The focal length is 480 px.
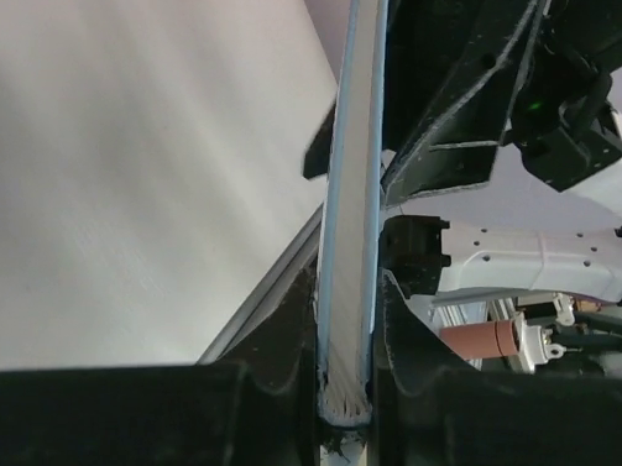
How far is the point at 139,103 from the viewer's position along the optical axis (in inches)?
15.62

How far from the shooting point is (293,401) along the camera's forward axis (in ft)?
0.210

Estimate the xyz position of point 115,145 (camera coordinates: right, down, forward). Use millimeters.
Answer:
(-147, -66, 370)

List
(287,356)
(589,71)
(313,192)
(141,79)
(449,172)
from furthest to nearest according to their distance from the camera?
(313,192) → (141,79) → (589,71) → (449,172) → (287,356)

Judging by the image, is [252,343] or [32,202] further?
[32,202]

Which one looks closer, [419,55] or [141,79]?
[419,55]

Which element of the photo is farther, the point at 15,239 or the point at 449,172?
the point at 15,239

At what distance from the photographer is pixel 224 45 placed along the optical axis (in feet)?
1.682

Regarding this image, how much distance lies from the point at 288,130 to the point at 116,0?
9.67 inches

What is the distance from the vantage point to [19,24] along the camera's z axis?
322 mm

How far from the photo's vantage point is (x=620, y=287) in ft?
1.532

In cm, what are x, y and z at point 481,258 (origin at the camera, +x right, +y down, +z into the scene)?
(17.4, 2.6, 48.4)

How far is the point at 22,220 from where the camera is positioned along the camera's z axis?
0.993 ft

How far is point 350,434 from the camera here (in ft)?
0.308

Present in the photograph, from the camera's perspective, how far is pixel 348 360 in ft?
0.318

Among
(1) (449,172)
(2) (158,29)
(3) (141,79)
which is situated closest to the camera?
(1) (449,172)

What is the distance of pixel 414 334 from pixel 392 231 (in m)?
0.436

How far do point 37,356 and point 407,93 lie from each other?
10.34 inches

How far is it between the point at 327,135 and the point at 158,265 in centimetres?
22.2

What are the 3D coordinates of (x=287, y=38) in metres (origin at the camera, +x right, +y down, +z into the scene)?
(-0.031, -0.258, 0.635)

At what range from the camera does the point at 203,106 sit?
1.525ft

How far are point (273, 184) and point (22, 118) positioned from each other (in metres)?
0.272

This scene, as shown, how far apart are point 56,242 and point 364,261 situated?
0.274 metres
